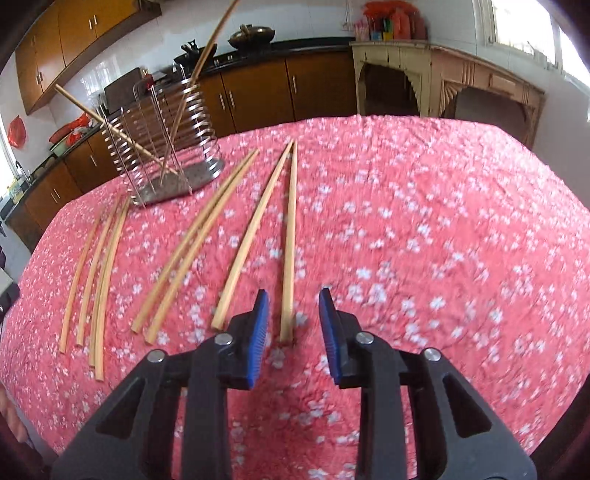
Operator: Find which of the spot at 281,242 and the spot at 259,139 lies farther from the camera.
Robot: the spot at 259,139
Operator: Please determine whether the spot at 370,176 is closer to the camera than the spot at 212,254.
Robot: no
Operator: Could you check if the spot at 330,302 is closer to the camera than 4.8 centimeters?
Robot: no
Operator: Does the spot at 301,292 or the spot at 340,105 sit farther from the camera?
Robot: the spot at 340,105
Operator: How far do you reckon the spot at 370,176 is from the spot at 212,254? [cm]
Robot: around 17.0 centimeters
